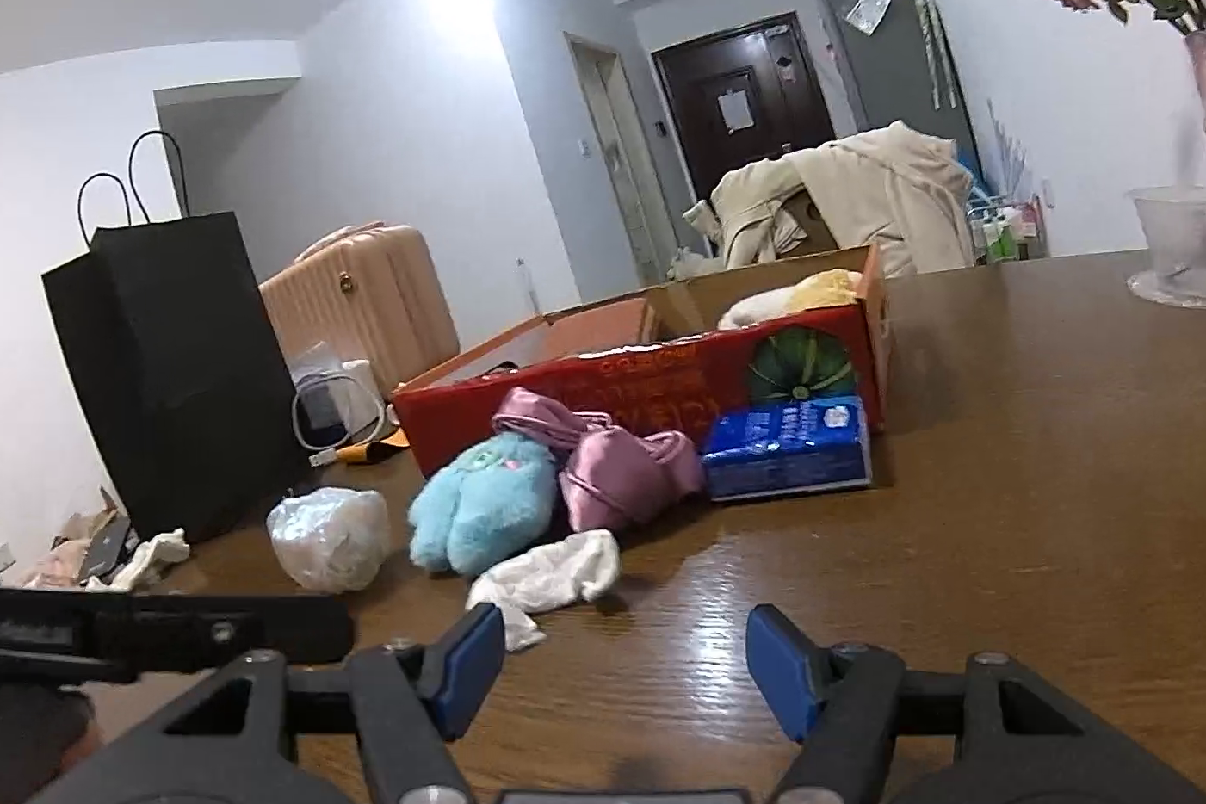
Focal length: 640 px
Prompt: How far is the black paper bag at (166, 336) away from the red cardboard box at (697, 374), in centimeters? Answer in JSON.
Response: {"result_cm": 51.2}

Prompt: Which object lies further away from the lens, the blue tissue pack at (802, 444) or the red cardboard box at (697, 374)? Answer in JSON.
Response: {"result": "red cardboard box"}

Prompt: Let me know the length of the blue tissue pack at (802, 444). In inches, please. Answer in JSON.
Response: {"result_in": 2.9}

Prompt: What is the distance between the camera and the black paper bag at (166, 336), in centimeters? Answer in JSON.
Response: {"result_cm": 49.0}

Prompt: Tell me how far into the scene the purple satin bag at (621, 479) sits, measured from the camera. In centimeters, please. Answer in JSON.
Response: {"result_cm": 28.3}

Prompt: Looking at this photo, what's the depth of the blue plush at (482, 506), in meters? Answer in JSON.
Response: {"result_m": 0.297}

